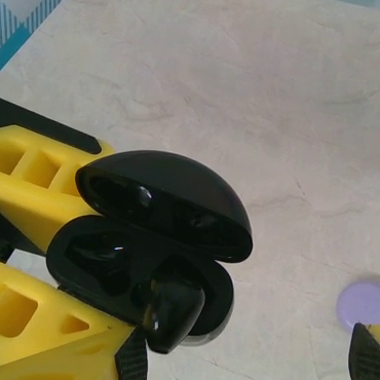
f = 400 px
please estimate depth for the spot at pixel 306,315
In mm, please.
The spot at pixel 306,315 lies at roughly 357 mm from the camera.

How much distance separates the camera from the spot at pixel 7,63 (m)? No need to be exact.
In this image, the depth of the spot at pixel 7,63 is roughly 0.67 m.

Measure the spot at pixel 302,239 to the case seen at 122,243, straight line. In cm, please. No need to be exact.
The spot at pixel 302,239 and the case seen at 122,243 are 31 cm apart.

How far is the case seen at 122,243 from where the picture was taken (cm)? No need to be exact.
Looking through the camera, the case seen at 122,243 is about 11 cm away.

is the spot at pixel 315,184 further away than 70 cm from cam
no

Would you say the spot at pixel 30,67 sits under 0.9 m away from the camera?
yes

